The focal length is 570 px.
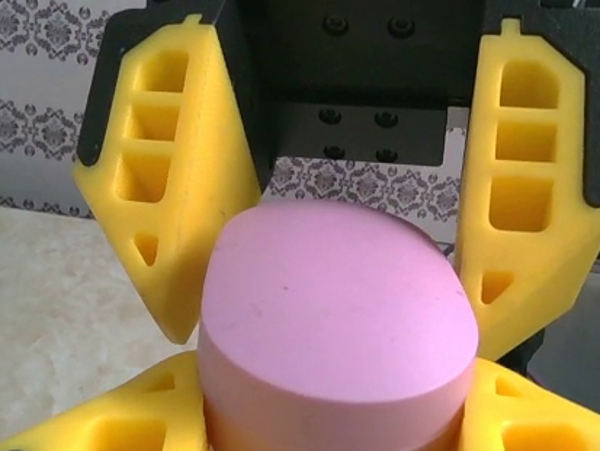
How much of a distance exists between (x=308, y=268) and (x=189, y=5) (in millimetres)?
74

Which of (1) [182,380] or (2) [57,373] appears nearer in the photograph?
(1) [182,380]

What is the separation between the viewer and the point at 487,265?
0.097 meters

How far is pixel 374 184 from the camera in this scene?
2.595ft

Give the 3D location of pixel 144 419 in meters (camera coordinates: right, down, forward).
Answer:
(-0.020, 0.024, 0.075)

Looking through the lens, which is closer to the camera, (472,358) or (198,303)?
(472,358)

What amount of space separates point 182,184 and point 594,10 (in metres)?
0.087

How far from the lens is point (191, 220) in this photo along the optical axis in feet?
0.376

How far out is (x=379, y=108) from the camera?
0.506 feet

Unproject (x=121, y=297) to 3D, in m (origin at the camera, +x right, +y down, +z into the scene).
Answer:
(-0.182, 0.072, 0.598)

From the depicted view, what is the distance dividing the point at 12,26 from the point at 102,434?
727 mm

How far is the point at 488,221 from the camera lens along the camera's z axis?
0.107 metres

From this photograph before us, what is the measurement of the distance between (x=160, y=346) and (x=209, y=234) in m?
0.449

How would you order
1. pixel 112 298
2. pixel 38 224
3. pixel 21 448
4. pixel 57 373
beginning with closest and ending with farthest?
pixel 21 448 → pixel 57 373 → pixel 112 298 → pixel 38 224

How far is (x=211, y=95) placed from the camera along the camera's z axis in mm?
121

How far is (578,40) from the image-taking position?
104mm

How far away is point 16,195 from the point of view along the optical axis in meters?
0.777

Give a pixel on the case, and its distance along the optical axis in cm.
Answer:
(337, 342), 7.3 cm
